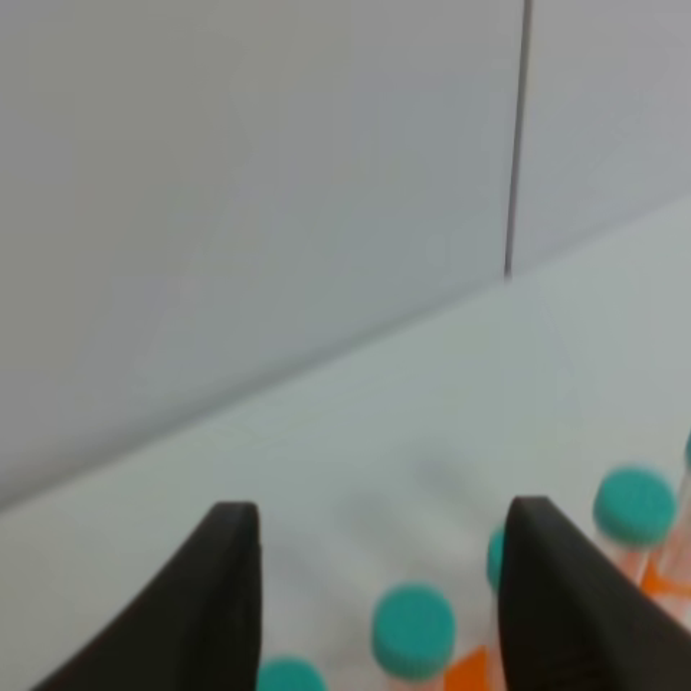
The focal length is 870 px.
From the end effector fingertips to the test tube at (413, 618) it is 8.3 cm.
